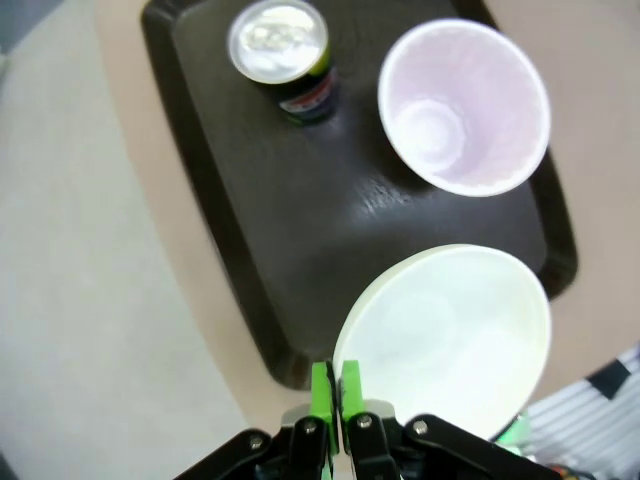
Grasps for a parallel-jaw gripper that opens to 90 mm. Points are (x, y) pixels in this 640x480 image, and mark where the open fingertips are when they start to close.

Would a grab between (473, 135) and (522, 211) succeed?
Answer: Yes

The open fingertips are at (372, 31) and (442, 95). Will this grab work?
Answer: Yes

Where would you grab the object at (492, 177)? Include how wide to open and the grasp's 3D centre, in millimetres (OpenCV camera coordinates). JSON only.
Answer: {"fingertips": [[367, 141], [403, 129]], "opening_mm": 23, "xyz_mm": [39, -64, 204]}

